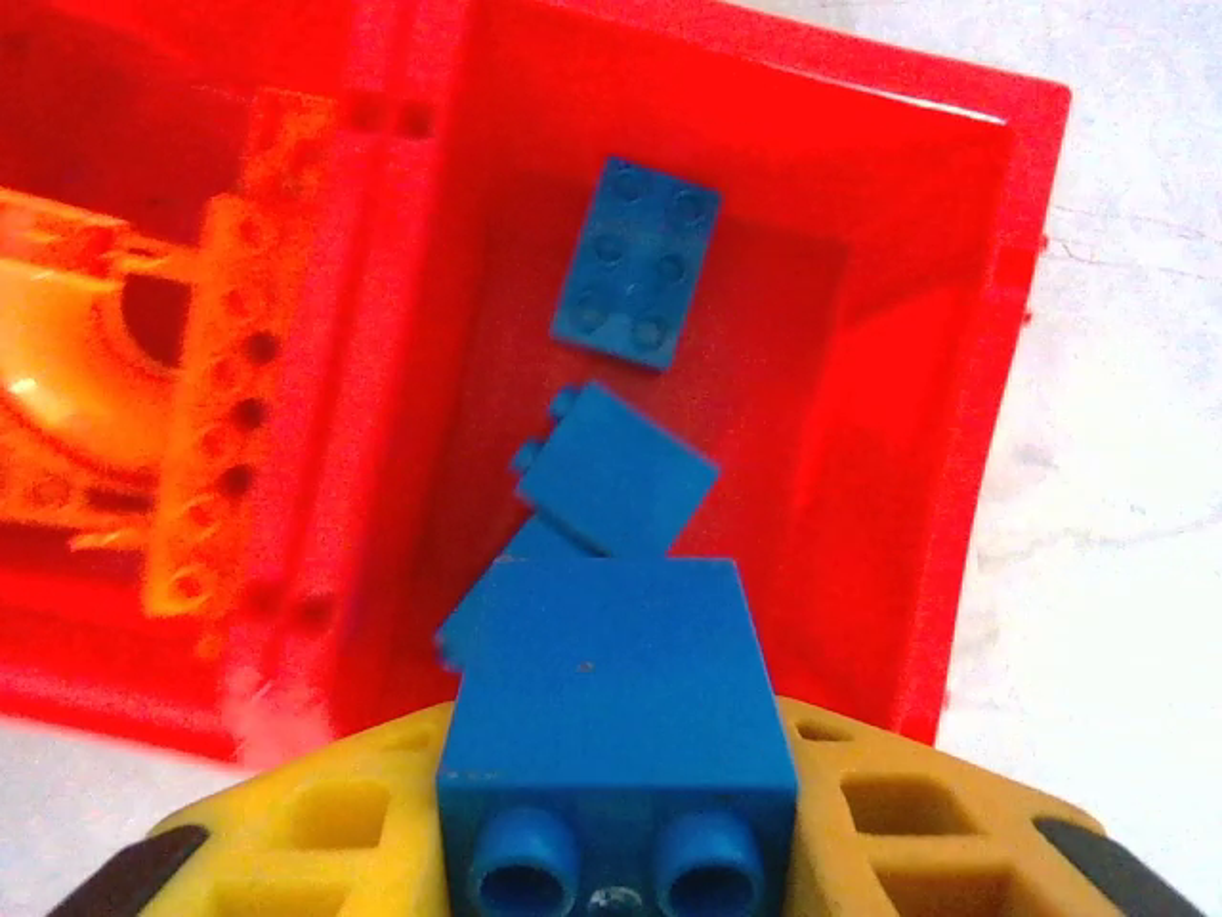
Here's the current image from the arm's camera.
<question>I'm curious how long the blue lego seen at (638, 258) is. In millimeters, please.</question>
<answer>~47 millimeters</answer>
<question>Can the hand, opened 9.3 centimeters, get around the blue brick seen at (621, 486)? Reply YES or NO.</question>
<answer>YES</answer>
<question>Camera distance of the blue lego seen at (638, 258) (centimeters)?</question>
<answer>~18.8 centimeters</answer>
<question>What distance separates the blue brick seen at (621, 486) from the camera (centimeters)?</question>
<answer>~17.6 centimeters</answer>
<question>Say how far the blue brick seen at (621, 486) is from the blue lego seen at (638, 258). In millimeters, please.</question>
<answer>~58 millimeters</answer>
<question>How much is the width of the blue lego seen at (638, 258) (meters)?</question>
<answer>~0.031 meters</answer>
